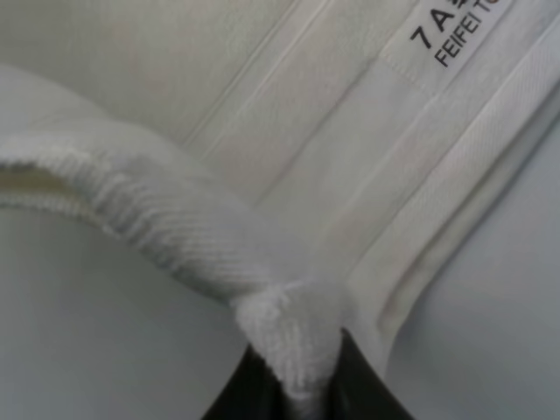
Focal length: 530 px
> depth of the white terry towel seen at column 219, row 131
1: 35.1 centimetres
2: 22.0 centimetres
2
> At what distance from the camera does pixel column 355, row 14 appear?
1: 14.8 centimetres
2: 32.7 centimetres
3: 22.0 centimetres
3
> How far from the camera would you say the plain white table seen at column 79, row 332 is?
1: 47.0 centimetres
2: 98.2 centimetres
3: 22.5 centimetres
3
